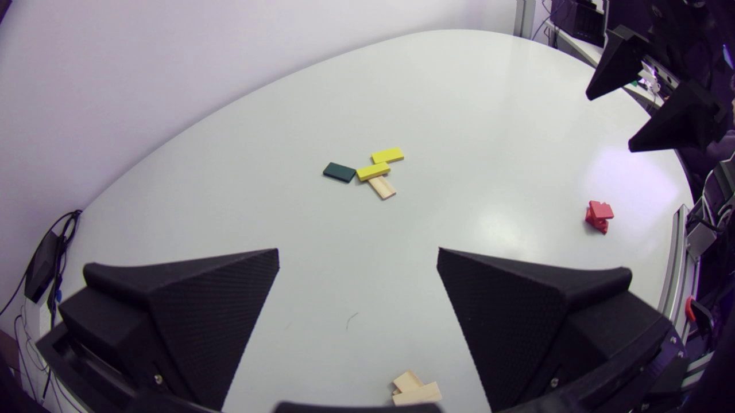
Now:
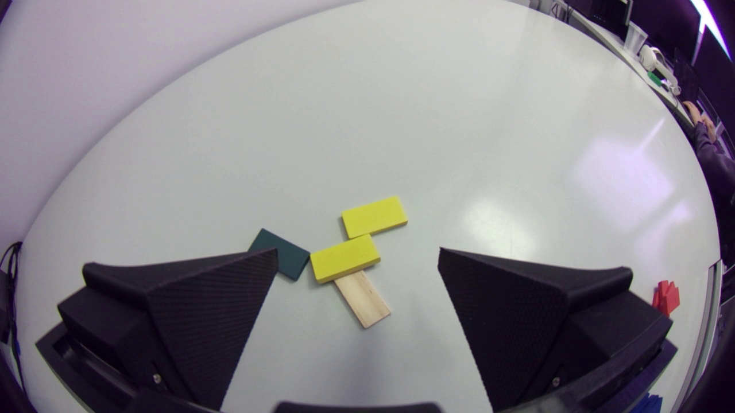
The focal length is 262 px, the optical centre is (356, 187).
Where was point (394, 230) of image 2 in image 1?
[397, 161]
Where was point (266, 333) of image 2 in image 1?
[332, 207]
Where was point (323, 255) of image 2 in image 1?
[362, 169]
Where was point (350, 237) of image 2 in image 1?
[375, 163]
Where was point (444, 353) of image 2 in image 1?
[424, 212]
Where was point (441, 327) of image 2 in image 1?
[422, 200]
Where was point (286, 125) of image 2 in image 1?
[338, 119]
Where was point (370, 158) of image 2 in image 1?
[385, 133]
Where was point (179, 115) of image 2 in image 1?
[261, 115]
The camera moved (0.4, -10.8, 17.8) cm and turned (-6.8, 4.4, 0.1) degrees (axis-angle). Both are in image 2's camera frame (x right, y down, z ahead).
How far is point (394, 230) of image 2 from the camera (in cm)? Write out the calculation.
Same point in image 1: (397, 161)
Lens distortion: small
Corrected for the turn = (397, 161) rotated by (6.8, -4.4, -0.1) degrees = (377, 129)
Shift in y = 129 - 230 = -101 px
Pixels from centre = 129 - 187 = -58 px
Depth = (focal length * move down - pixels from centre * move ahead) / shift = (262 * (-10.8) - (-58) * 17.8) / (-101) = (-2829.6 - (-1032.4)) / (-101) = -1797.2 / (-101) = 17.8 cm
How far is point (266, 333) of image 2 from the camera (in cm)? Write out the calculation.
Same point in image 1: (332, 207)
Lens distortion: too large to triangulate
Estimated depth: about 14.3 cm
